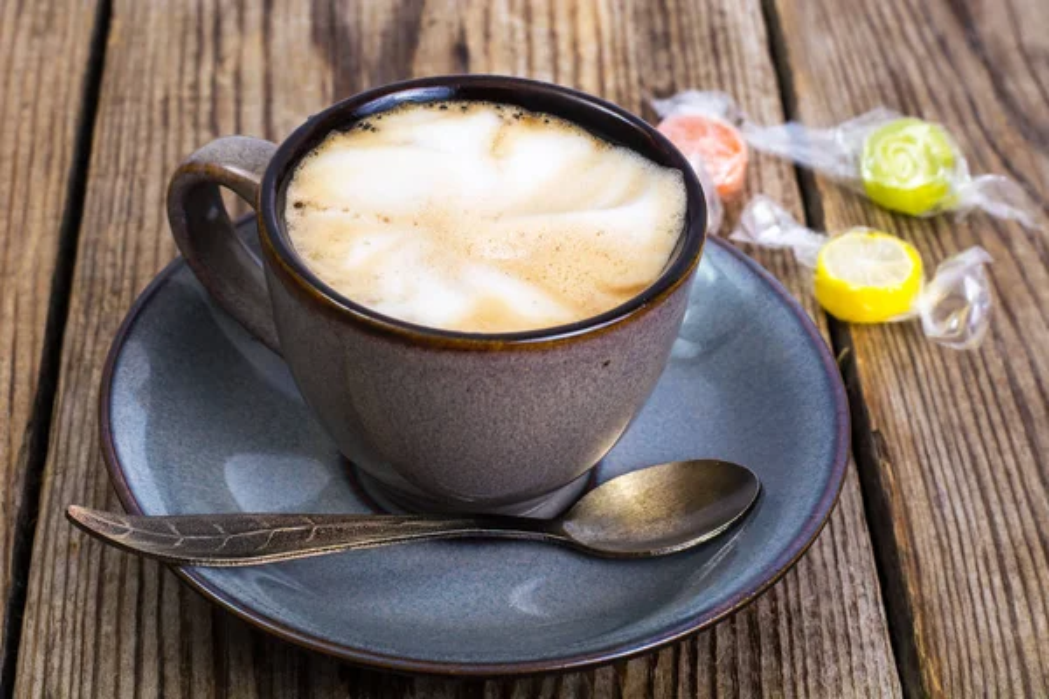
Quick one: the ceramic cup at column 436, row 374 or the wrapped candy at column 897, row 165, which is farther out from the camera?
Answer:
Looks like the wrapped candy.
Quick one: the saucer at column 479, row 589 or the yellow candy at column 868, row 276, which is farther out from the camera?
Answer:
Looks like the yellow candy.
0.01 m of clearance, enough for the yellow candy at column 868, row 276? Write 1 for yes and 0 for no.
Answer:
0
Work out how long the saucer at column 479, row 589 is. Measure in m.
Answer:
It's about 0.141 m long.
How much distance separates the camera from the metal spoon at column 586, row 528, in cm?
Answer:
That's 38.0 cm.
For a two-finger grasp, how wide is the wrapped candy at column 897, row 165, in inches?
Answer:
Just about 0.9 in.
